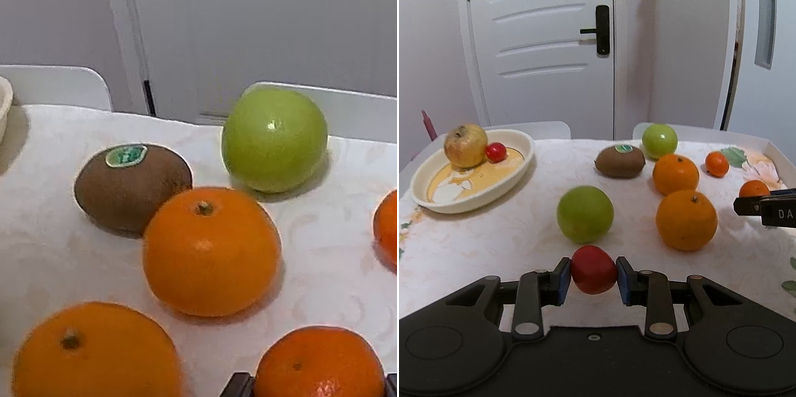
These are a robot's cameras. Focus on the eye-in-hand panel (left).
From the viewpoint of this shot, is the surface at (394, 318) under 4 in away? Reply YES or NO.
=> NO.
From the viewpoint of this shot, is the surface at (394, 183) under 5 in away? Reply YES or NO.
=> NO.
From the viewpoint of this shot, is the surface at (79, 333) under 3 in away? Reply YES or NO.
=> NO.
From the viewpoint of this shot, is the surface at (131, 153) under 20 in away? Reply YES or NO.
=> YES.
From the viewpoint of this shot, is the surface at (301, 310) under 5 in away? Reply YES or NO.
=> NO.
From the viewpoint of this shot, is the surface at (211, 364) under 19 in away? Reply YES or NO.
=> YES.
